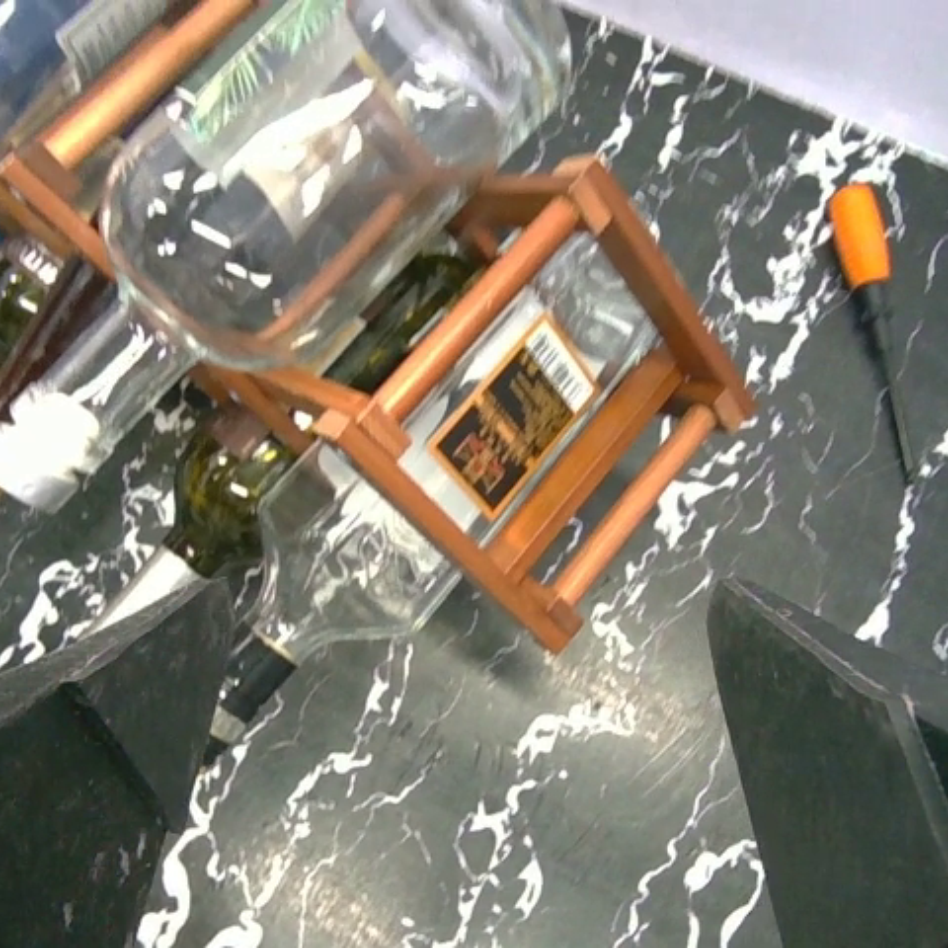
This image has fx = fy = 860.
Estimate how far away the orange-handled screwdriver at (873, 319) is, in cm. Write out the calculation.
True size ~ 17.8 cm
Edges: (850, 184), (900, 468)
Size in pixels = sqrt((900 - 850)**2 + (468 - 184)**2) = 288 px
Distance = focal length * true size / size in pixels = 860 * 17.8 / 288 = 53.2 cm
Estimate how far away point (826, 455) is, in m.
0.500
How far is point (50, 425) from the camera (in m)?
0.283
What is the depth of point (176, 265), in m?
0.270
